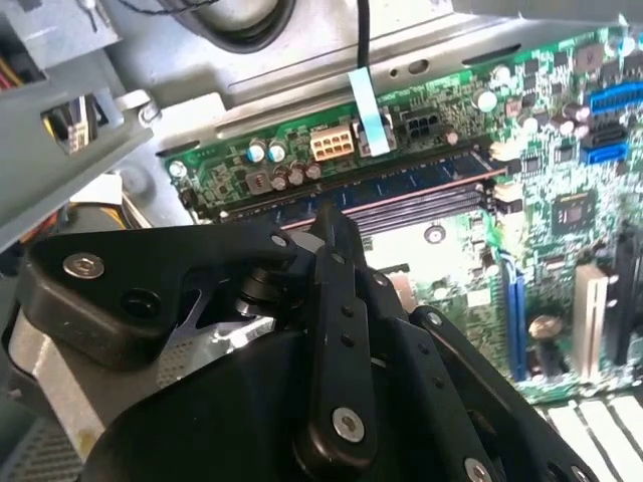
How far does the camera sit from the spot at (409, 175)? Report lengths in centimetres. 18.0 centimetres
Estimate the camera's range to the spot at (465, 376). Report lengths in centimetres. 9.9 centimetres
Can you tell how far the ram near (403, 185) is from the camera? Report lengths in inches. 6.8 inches
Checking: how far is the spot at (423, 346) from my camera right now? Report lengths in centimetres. 9.2 centimetres
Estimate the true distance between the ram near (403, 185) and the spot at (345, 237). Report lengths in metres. 0.049 metres
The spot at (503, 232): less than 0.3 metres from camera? yes
